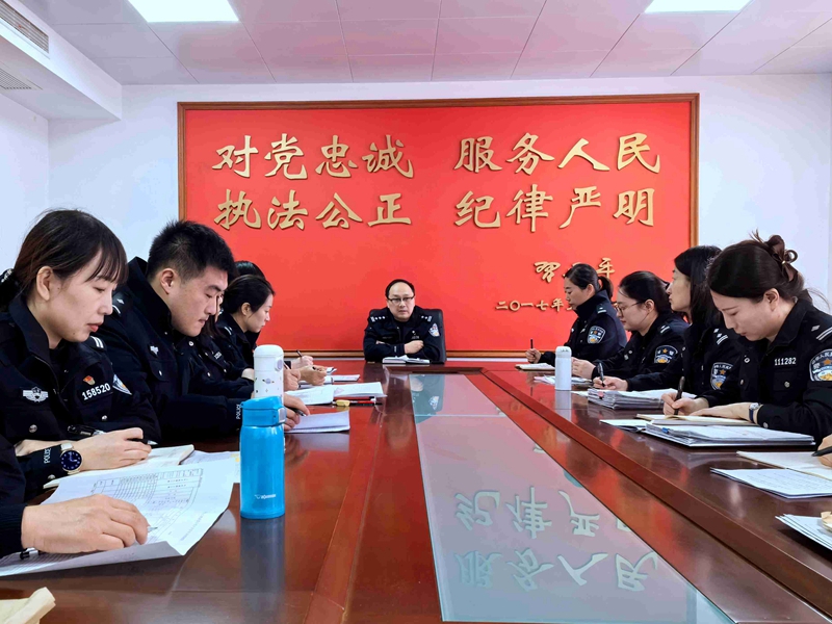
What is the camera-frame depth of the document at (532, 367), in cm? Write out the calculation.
Opposite edges: (515, 367), (554, 367)
True span parallel to the image plane: about 22.2 cm
Span in the image = 554 - 515 = 39 px
Focal length: about 650 px
Depth = focal length * true span / span in the image = 650 * 22.2 / 39 = 370.0 cm
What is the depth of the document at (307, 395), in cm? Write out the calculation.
Opposite edges: (285, 393), (334, 387)
True span parallel to the image plane: about 17.2 cm
Span in the image = sqrt((334 - 285)^2 + (393 - 387)^2) = 49 px
Depth = focal length * true span / span in the image = 650 * 17.2 / 49 = 228.2 cm
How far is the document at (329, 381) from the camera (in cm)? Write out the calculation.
Opposite edges: (299, 382), (359, 377)
True span parallel to the image plane: about 25.8 cm
Span in the image = sqrt((359 - 299)^2 + (382 - 377)^2) = 60 px
Depth = focal length * true span / span in the image = 650 * 25.8 / 60 = 279.5 cm
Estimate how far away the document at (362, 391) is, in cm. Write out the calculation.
Opposite edges: (334, 391), (383, 389)
True span parallel to the image plane: about 18.0 cm
Span in the image = sqrt((383 - 334)^2 + (391 - 389)^2) = 49 px
Depth = focal length * true span / span in the image = 650 * 18.0 / 49 = 238.8 cm
